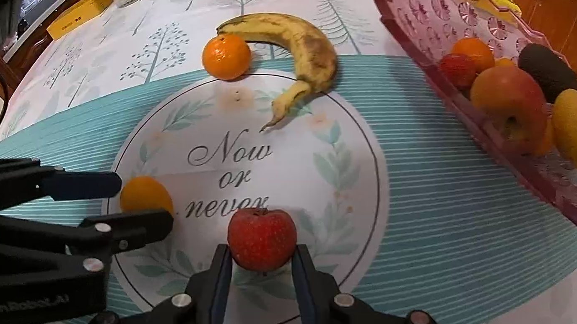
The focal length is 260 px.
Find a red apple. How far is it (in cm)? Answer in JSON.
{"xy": [263, 239], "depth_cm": 10.6}
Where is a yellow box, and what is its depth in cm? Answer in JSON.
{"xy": [79, 14], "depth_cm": 39.6}
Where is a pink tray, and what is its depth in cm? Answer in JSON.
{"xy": [428, 21], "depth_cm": 16.8}
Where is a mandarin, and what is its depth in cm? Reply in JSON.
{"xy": [227, 57], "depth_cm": 18.3}
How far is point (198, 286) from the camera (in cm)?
9.0
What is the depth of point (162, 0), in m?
0.343
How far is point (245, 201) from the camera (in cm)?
15.6
